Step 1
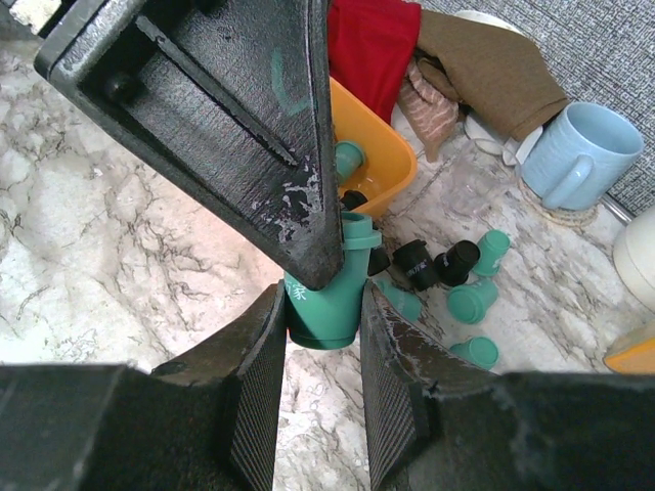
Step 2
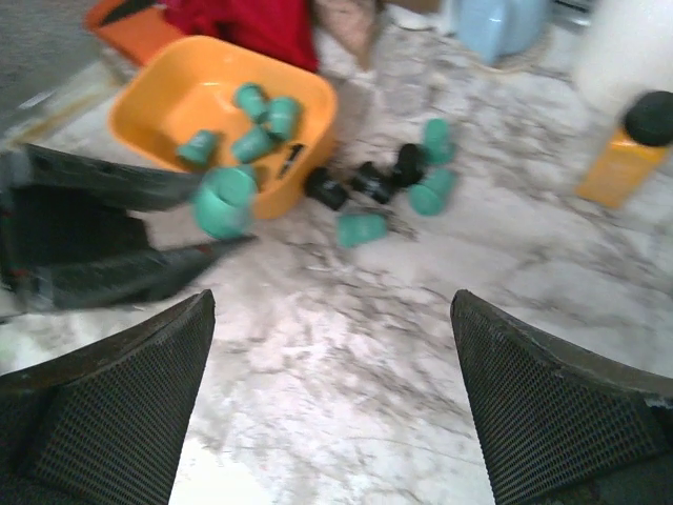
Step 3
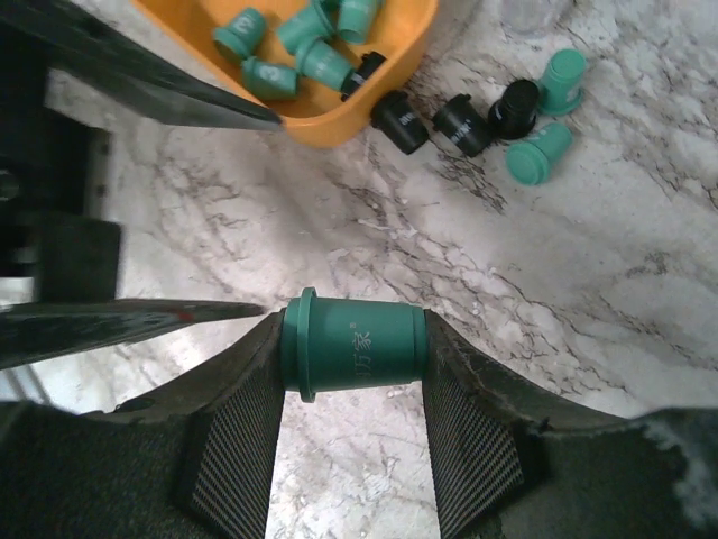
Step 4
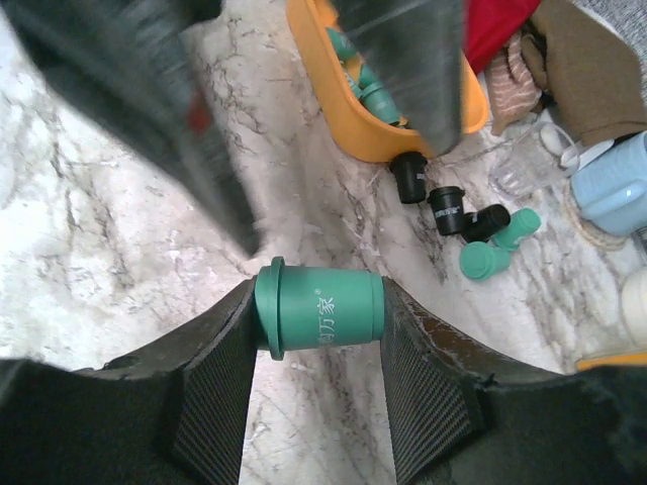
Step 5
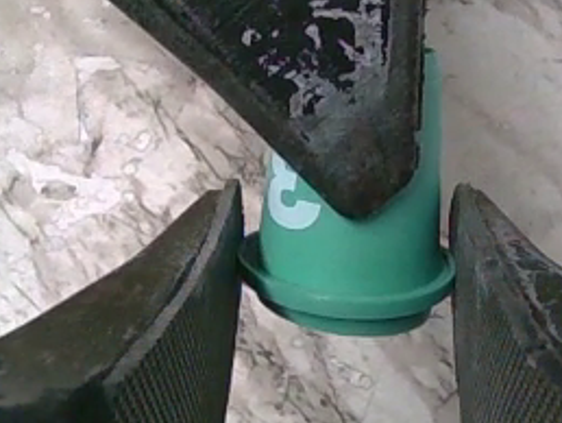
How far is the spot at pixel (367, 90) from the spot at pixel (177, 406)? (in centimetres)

Looks like 4.2 centimetres.

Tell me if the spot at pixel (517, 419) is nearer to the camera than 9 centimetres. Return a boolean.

true

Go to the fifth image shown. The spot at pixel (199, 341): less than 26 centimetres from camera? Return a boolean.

true

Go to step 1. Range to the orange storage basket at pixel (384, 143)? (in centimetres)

It's roughly 41.3 centimetres from the lens.

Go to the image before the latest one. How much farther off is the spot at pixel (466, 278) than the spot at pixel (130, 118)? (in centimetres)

27.3 centimetres more distance.

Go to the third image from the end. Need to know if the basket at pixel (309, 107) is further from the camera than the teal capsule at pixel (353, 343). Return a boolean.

true

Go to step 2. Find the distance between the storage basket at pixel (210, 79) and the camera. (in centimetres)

Its depth is about 52.1 centimetres.

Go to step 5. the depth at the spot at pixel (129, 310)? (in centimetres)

About 9.6 centimetres from the camera.

